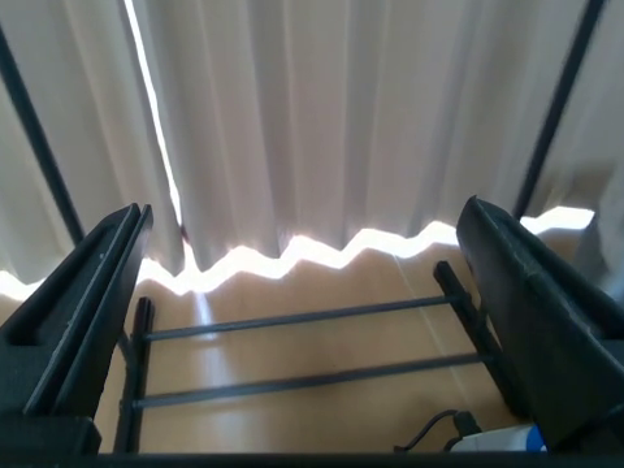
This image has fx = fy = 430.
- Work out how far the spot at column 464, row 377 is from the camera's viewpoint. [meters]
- Depth: 0.867 meters.
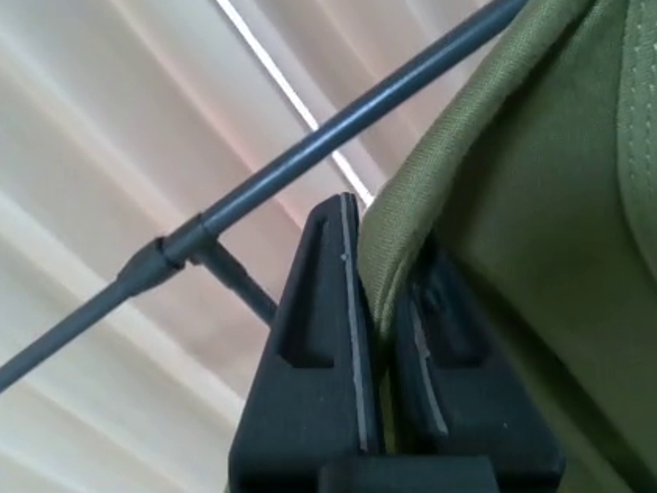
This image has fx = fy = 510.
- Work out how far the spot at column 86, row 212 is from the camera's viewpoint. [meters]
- Depth: 0.713 meters.
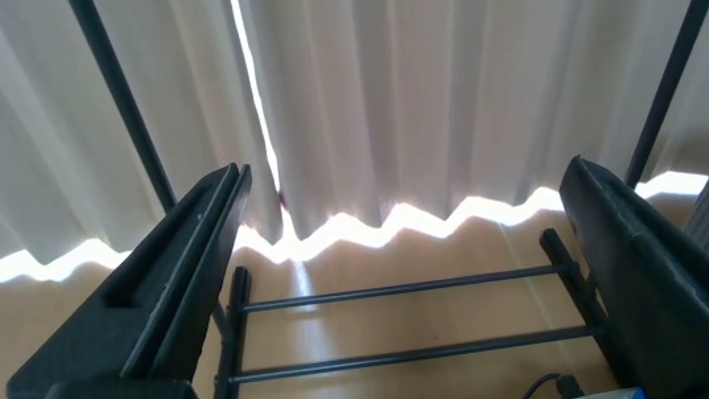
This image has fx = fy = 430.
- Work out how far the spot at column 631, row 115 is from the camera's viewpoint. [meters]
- Depth: 0.942 meters.
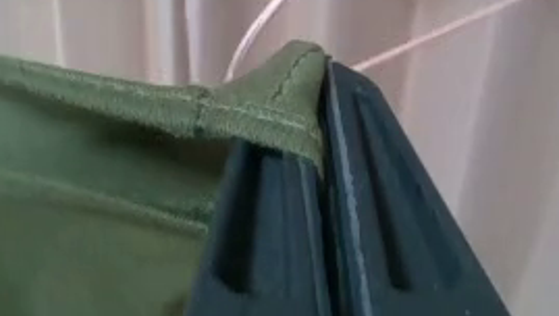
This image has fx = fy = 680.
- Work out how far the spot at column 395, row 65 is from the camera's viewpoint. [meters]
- Depth: 0.773 meters.
